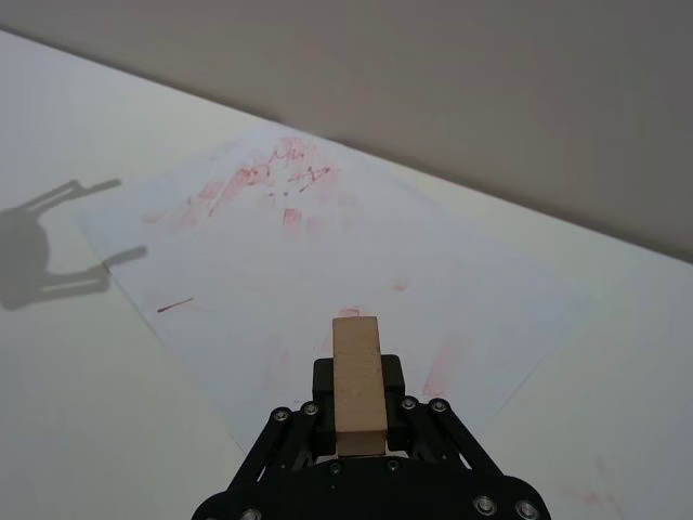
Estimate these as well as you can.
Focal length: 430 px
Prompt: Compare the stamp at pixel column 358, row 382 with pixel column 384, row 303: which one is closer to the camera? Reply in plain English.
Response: The stamp at pixel column 358, row 382 is closest.

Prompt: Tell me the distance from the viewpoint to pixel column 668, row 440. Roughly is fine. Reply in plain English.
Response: Maybe 21 cm.

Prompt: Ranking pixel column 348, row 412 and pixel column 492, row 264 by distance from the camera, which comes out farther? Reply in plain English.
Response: Pixel column 492, row 264 is further.

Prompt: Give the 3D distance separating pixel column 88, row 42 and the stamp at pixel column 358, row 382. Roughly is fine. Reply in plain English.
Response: That's roughly 45 cm.

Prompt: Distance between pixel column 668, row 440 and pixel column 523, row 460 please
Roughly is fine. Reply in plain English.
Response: It comes to 7 cm.

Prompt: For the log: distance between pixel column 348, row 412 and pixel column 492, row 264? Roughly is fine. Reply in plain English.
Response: Estimated: 17 cm.

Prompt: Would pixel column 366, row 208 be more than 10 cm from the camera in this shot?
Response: Yes.

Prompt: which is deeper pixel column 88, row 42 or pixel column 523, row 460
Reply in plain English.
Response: Pixel column 88, row 42 is more distant.

